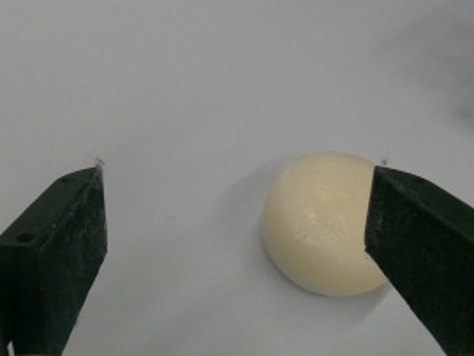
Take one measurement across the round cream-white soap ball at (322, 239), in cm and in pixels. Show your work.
Real span ≈ 6.4 cm
Opposite edges: (314, 153), (327, 293)
Span in the image = sqrt((327 - 314)^2 + (293 - 153)^2) = 141 px
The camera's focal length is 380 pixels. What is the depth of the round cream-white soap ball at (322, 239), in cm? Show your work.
Depth = focal length * real span / span in the image = 380 * 6.4 / 141 = 17.2 cm
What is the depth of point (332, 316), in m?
0.17
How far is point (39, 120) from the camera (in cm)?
23.7
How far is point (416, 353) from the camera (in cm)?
16.4
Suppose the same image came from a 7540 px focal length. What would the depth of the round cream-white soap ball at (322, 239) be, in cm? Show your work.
Depth = focal length * real span / span in the image = 7540 * 6.4 / 141 = 342.2 cm
